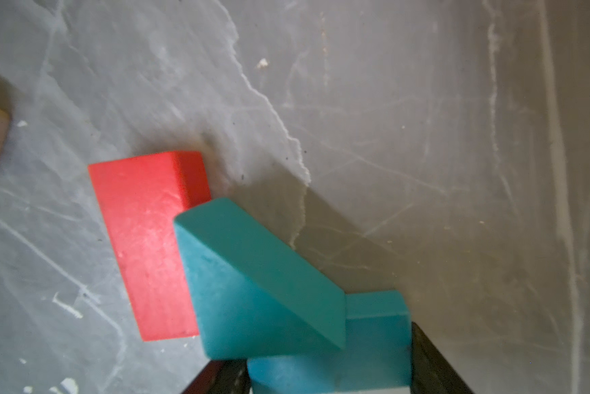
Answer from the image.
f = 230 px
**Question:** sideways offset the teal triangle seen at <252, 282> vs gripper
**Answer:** 1.9 centimetres to the left

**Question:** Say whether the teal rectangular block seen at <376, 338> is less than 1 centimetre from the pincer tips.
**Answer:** no

